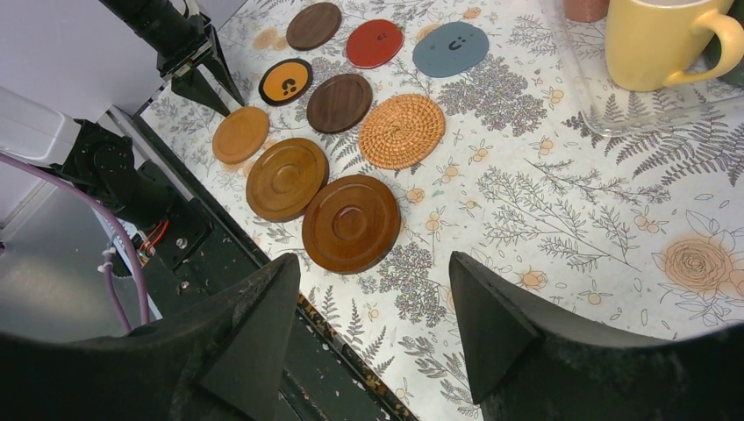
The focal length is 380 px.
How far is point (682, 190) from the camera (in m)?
0.310
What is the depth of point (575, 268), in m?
0.315
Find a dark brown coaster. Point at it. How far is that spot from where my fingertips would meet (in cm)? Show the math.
Where the fingertips would meet: pixel (373, 261), depth ~ 14.9 cm
Dark brown coaster: pixel (339, 103), depth ~ 47.6 cm
Ahead = object depth - fingertip depth = 47.6 - 14.9 = 32.7 cm
Right of the fingertips ~ -4.4 cm
Down from the fingertips ~ -15.9 cm
Distance = sqrt(ahead**2 + right**2 + down**2) = sqrt(32.7**2 + (-4.4)**2 + (-15.9)**2) = 36.6 cm
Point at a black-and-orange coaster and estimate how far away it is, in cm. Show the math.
Pixel: (285, 82)
Opposite edges: (260, 94), (312, 68)
Size in the image = sqrt((312 - 260)**2 + (94 - 68)**2) = 58 px
Actual size ~ 8.4 cm
Distance = focal length * actual size / size in the image = 380 * 8.4 / 58 = 55.0 cm
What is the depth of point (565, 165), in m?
0.352
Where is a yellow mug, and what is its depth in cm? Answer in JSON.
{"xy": [660, 30], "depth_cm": 28.0}
